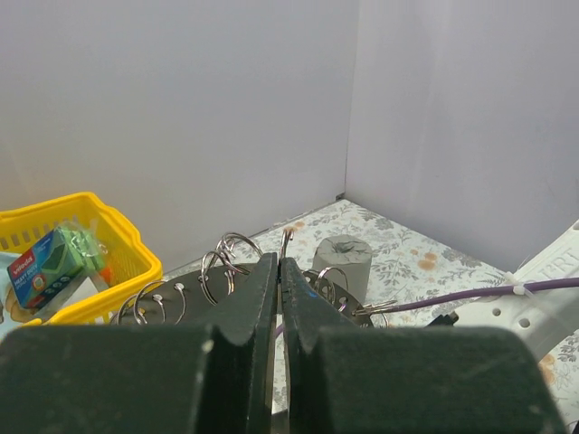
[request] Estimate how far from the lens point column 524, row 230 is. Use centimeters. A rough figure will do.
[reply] Roughly 77 centimeters
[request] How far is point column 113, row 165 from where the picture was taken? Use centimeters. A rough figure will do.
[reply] Roughly 67 centimeters
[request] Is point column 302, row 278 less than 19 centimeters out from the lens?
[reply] Yes
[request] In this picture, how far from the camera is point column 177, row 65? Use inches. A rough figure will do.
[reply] Roughly 27 inches
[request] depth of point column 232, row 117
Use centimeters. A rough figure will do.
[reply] Roughly 80 centimeters
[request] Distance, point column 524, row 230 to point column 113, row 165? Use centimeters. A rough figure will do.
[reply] Roughly 87 centimeters
